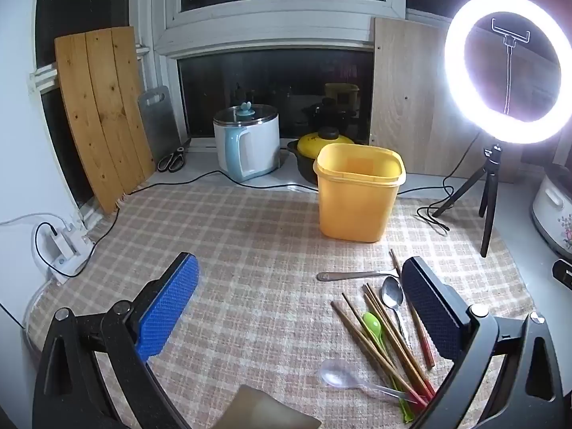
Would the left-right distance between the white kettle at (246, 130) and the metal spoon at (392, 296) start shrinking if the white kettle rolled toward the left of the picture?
no

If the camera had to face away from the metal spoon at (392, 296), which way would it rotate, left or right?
left

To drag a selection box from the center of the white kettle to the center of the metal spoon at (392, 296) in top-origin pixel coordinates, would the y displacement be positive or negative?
positive

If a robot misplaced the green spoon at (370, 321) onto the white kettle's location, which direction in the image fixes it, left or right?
right

